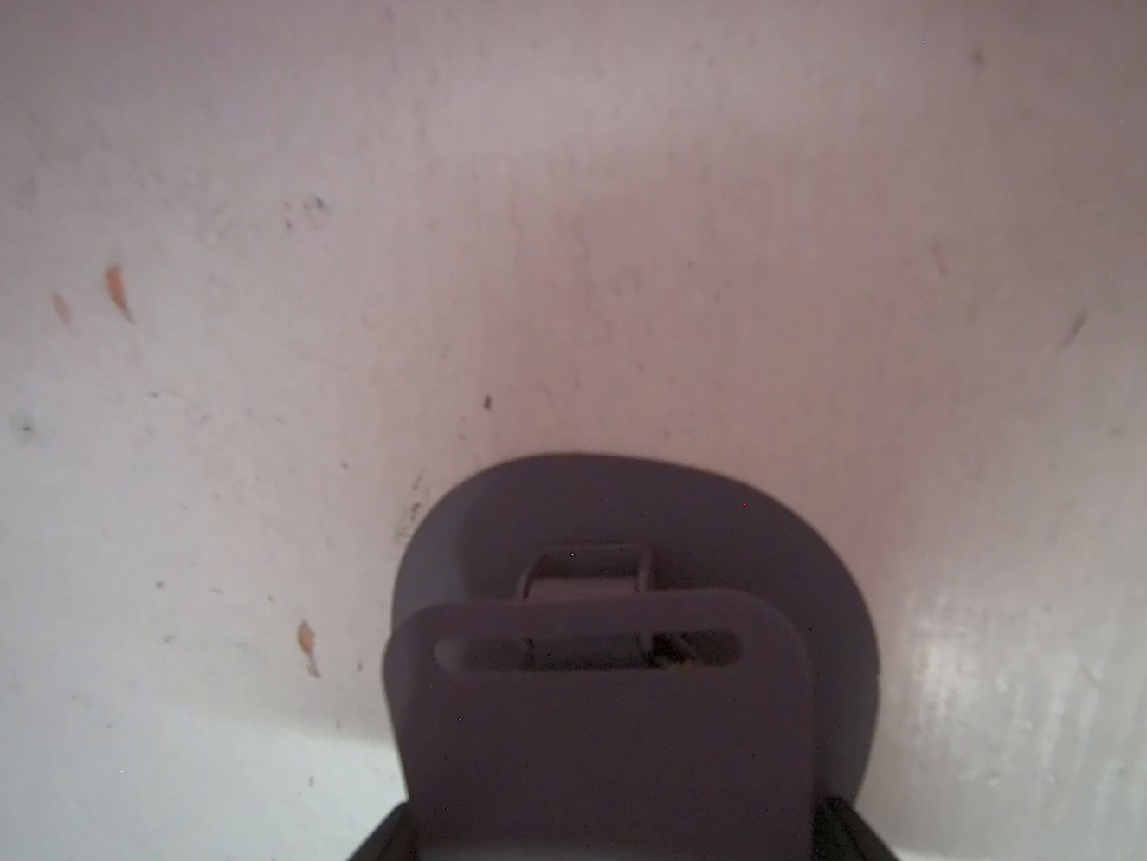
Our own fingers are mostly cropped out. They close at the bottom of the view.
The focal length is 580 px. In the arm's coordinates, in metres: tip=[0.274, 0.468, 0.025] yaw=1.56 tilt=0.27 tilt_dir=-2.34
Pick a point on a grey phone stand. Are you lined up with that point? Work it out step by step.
Grey phone stand: pixel (604, 747)
Going straight down, the gripper lands at: (629, 833)
Offset right in the image ≈ -0.001 m
Offset up in the image ≈ 0.022 m
Image right, in the arm's axes = (cos(yaw), sin(yaw)) = (cos(1.56), sin(1.56)) = (0.011, 1.000)
Image up, in the arm's axes = (-sin(yaw), cos(yaw)) = (-1.000, 0.011)
Move = offset right × image right + offset up × image up = -0.001 × (0.011, 1.000) + 0.022 × (-1.000, 0.011) = (-0.022, -0.001) m
Goal = tip + move = (0.274, 0.468) + (-0.022, -0.001) = (0.252, 0.467) m
Distance to move = √((-0.022)² + (-0.001)²) = 0.022 m
Lined up (within 0.02 m)? 0.022 ≥ 0.02, so no
